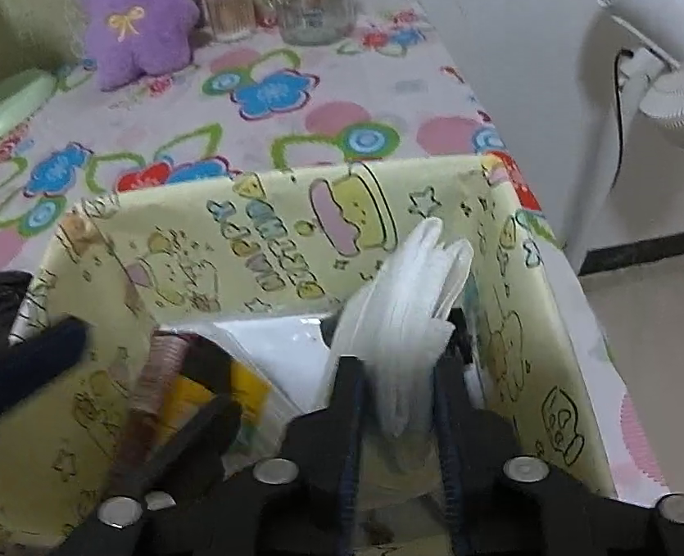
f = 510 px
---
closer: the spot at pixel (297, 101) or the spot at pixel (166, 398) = the spot at pixel (166, 398)
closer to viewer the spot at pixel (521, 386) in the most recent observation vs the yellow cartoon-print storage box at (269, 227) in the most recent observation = the spot at pixel (521, 386) in the most recent observation
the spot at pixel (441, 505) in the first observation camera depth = 19.1 cm
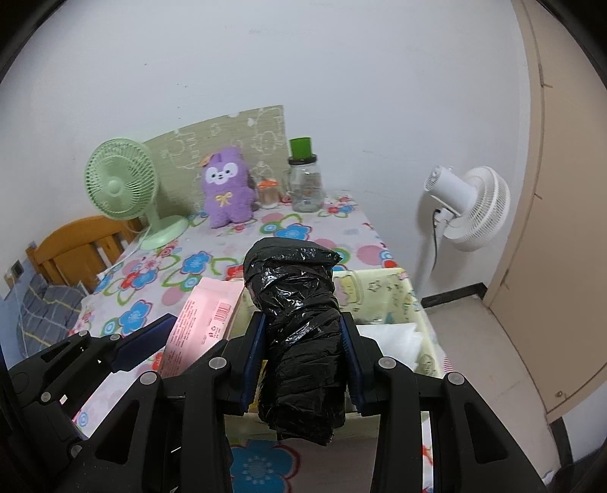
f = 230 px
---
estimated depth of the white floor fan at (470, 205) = 53.8 cm
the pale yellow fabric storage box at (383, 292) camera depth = 24.9 cm
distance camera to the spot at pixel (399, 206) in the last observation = 75.4 cm
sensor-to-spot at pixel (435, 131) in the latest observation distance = 59.4 cm
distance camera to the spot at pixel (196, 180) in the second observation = 64.2 cm
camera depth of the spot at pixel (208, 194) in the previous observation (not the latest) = 20.5 cm
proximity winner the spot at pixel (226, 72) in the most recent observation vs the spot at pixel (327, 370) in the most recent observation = the spot at pixel (327, 370) in the most recent observation
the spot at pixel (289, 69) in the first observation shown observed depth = 47.7 cm
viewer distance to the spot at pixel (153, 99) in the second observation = 46.4 cm
